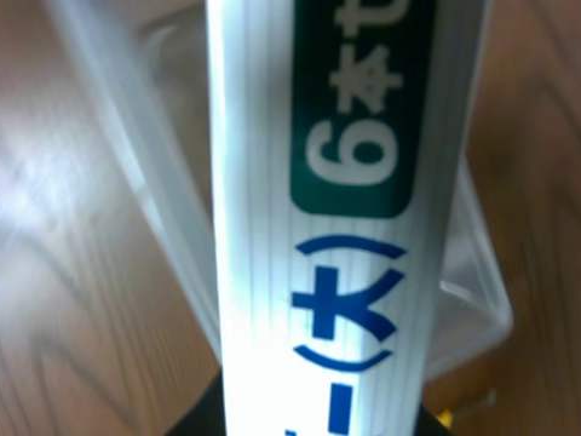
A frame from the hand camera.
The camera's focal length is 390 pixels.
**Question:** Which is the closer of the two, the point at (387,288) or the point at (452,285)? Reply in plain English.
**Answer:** Of the point at (387,288) and the point at (452,285), nearest the camera position is the point at (387,288).

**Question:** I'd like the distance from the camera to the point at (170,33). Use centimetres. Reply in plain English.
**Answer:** The point at (170,33) appears at a camera distance of 31.7 cm.

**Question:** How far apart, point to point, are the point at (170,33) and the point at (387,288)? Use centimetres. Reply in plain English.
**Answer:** The 3D distance between the point at (170,33) and the point at (387,288) comes to 32.8 cm.

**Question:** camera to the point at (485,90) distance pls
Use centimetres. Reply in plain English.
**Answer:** The point at (485,90) appears at a camera distance of 34.3 cm.

